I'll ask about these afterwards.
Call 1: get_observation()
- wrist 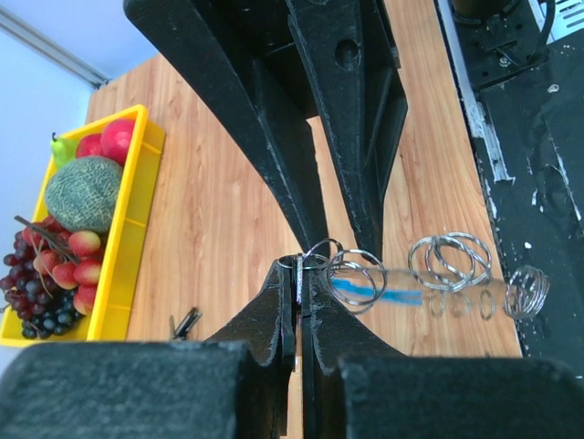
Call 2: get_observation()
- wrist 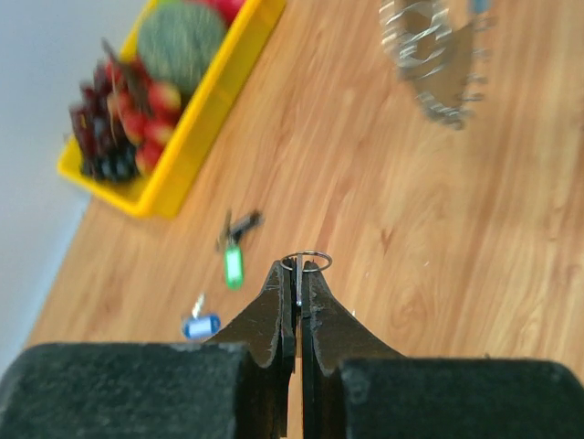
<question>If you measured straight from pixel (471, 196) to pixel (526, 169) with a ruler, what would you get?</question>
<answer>4.7 cm</answer>
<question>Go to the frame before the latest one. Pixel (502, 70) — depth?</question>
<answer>38.5 cm</answer>
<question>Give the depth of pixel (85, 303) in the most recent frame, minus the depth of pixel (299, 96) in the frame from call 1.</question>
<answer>37.9 cm</answer>
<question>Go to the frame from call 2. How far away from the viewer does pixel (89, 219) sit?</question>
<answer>62.5 cm</answer>
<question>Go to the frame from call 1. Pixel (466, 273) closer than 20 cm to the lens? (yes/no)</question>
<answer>no</answer>
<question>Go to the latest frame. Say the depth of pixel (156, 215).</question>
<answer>53.9 cm</answer>
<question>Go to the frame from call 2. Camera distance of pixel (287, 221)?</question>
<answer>42.6 cm</answer>
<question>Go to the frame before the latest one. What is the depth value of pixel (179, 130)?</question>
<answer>64.9 cm</answer>
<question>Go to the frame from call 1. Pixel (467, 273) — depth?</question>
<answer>34.9 cm</answer>
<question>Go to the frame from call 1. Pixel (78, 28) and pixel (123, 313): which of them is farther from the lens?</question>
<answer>pixel (78, 28)</answer>
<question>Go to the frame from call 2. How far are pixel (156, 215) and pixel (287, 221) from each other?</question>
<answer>21.3 cm</answer>
